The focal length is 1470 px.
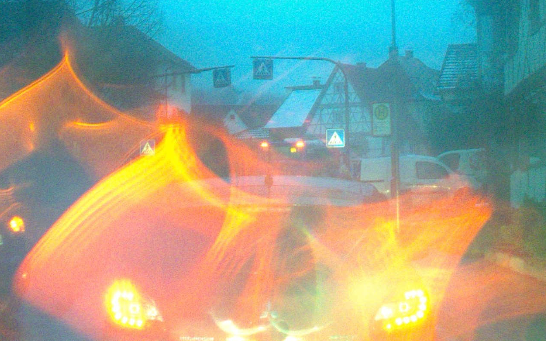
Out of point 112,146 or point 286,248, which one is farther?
point 112,146

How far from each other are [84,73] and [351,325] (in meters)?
39.4

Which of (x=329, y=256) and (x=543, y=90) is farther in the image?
(x=543, y=90)

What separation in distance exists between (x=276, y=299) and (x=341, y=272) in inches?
11.9

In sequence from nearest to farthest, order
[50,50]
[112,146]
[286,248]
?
[286,248] → [50,50] → [112,146]

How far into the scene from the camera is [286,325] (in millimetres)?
6387

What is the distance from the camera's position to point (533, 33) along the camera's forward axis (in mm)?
27406

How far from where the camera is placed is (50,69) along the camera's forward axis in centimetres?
4419

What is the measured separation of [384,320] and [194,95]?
211 feet

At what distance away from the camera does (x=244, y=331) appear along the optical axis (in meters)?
6.37

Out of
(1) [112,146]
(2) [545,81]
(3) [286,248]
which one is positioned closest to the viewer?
(3) [286,248]

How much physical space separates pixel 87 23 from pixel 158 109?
26188mm

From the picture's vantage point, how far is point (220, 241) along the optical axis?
256 inches

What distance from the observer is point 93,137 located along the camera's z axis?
6210cm

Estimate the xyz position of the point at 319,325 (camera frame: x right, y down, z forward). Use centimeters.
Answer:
(20, 67, 637)

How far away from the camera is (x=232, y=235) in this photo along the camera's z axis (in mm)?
6474

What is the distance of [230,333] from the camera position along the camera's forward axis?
637 cm

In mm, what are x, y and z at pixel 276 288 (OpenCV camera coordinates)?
(13, 512, 6409)

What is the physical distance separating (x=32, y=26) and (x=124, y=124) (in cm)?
2471

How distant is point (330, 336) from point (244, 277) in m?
0.45

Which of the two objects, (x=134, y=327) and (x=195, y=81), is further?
(x=195, y=81)

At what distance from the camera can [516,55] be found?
32.7m

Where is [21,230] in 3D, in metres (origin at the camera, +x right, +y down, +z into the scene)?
(-2.46, 0.58, 14.40)
